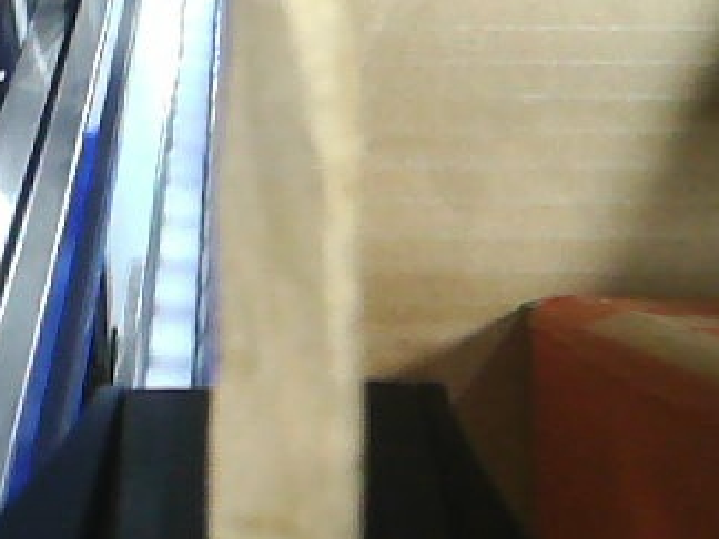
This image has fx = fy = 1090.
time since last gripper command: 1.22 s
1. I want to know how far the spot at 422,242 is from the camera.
264 millimeters
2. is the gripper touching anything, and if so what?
it seems to be touching the edge of a piece of cardboard, which runs between its dark jaws.
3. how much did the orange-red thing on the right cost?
can't tell from the photo
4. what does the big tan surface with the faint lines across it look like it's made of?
it looks like it's made of cardboard.
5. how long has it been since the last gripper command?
it's been 1.22 s since the last gripper command.
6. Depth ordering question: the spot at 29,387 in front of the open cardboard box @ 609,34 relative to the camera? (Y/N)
N
